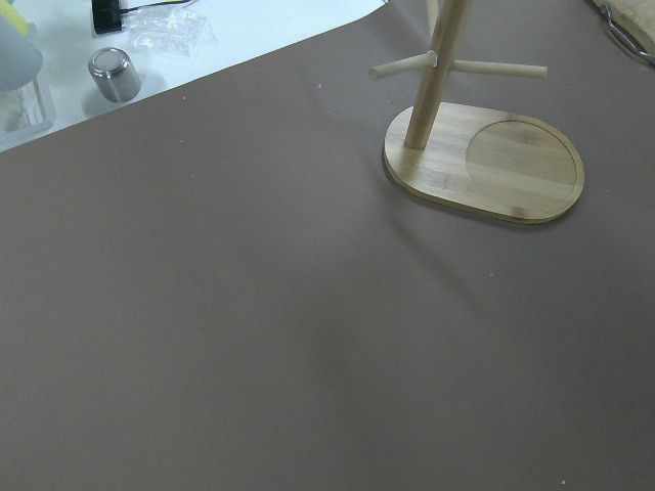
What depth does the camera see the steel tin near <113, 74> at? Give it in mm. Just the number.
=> 646
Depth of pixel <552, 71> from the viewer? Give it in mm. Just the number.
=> 589
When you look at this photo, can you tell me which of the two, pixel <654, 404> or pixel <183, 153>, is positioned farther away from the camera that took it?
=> pixel <183, 153>
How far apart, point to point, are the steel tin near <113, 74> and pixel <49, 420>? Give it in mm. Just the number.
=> 456
